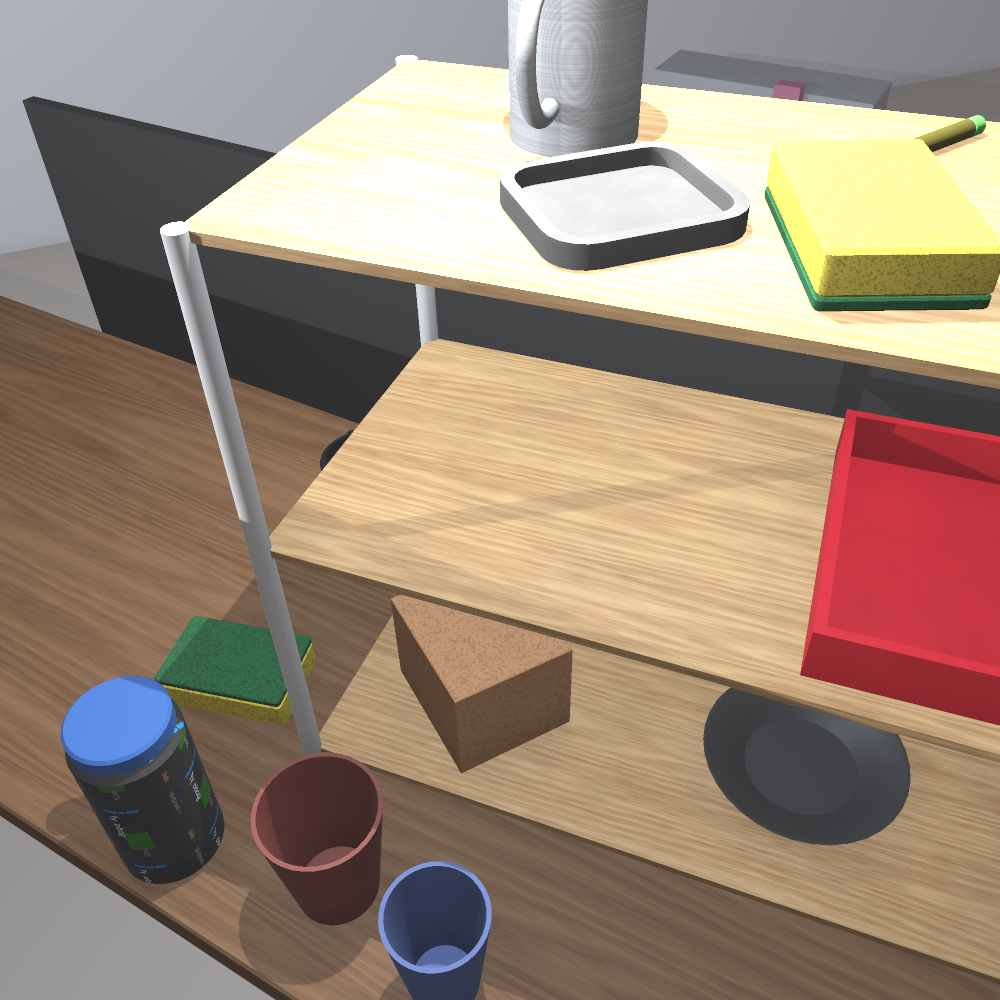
Q1. From where this photo was taken, how far away is the cup at (323, 830)? Answer in a sentence.
A1. It's roughly 68.0 cm from the lens.

Q2. how far is the sponge at (231, 670) from the surface at (211, 772) in real life
Tell me briefly.
A2. Approximately 8.0 cm.

Q3. Of the two, the jar at (143, 778) and the tray at (621, 204), which is closest to the camera? Answer in a sentence.
A3. The tray is nearer.

Q4. How far is it from the cup at (323, 830) over to the surface at (430, 48)? Tell me briefly.
A4. ~302.0 cm

Q5. What's the range from the camera to the sponge at (231, 670)? Tell me briefly.
A5. Roughly 77.9 cm.

Q6. what is distance of the surface at (491, 188) to the camera
Tell me briefly.
A6. 49.1 cm, roughly.

Q7. Say the depth of the surface at (452, 594). Tell me briefly.
A7. 57.7 cm.

Q8. The tray at (621, 204) is how far from the jar at (143, 778)? Tell me briefly.
A8. Around 43.8 cm, point to point.

